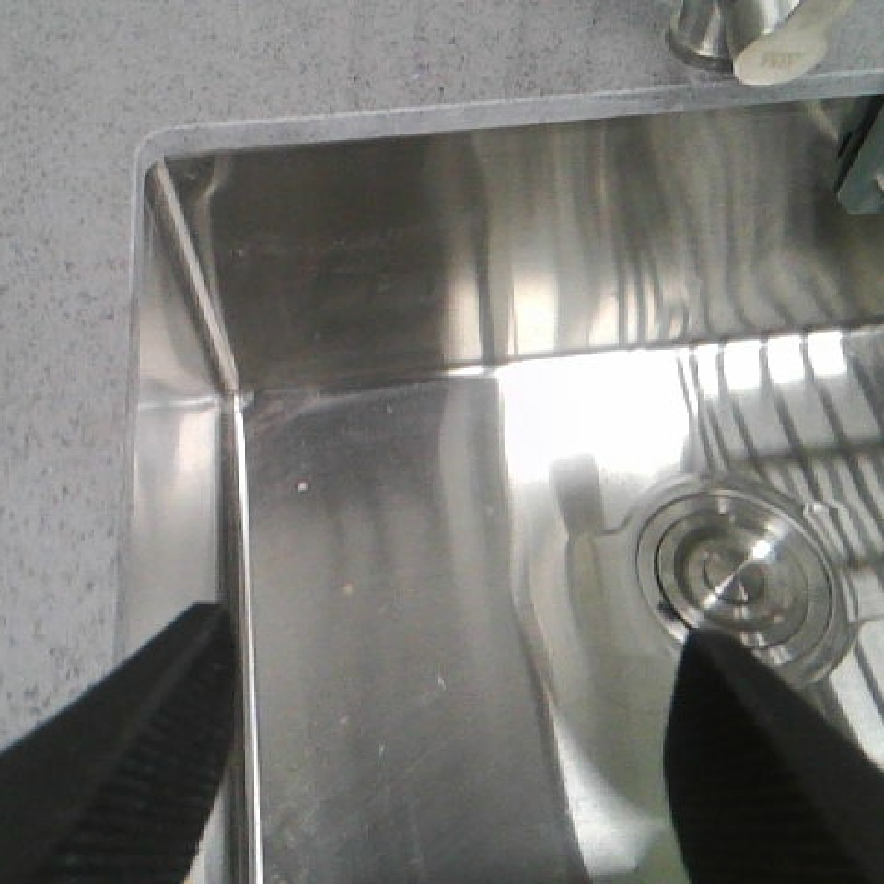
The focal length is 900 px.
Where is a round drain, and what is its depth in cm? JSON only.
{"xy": [732, 560], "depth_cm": 52.4}
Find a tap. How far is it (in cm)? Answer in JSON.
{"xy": [768, 41], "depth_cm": 39.9}
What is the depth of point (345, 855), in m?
0.428
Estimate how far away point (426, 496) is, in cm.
53.2
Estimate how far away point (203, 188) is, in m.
0.427
